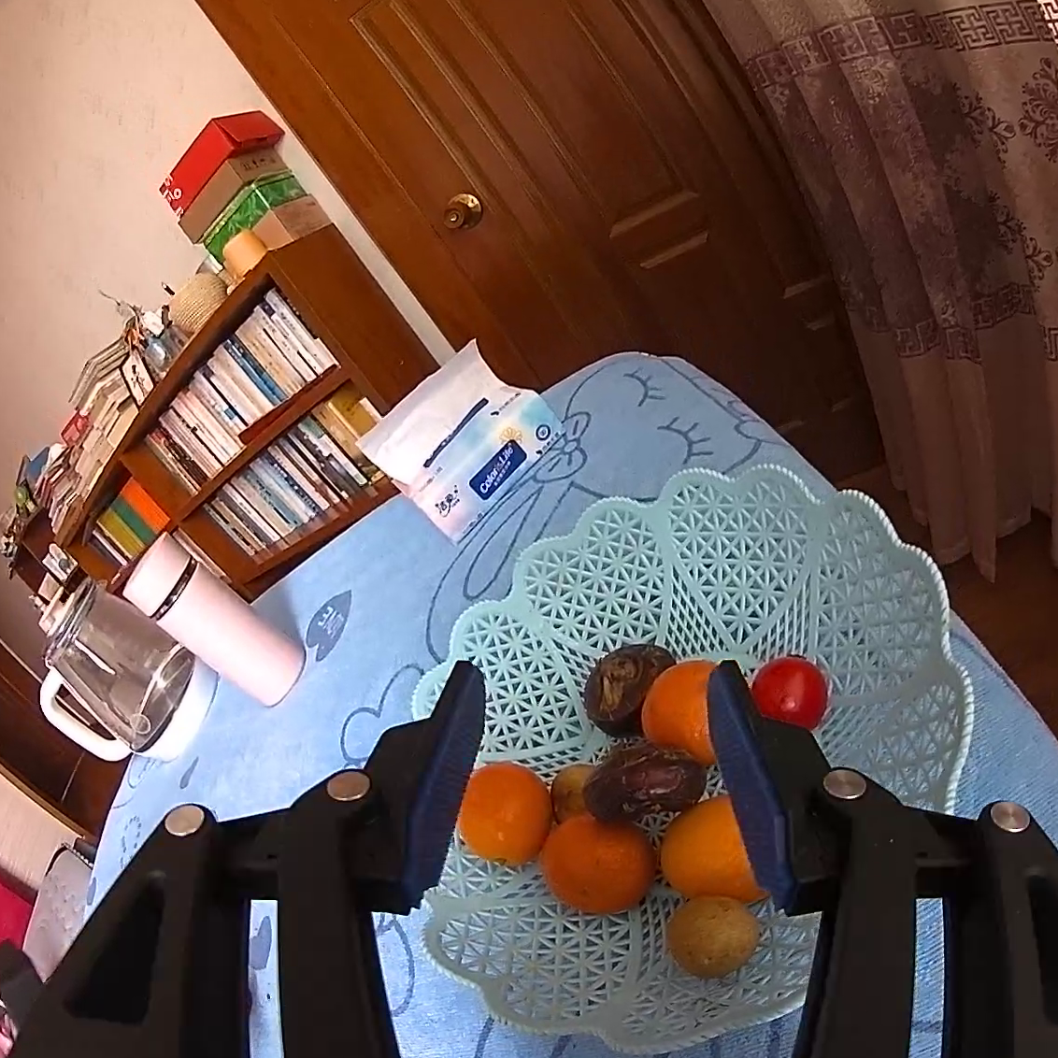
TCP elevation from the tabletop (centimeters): 10.0
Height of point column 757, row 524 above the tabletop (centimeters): 3.8
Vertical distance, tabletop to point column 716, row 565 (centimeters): 2.4
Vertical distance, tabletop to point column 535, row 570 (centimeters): 4.7
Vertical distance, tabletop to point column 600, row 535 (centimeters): 4.5
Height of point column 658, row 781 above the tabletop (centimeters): 5.0
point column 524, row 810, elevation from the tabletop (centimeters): 3.7
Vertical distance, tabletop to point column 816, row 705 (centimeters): 1.8
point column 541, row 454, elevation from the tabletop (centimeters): 0.0
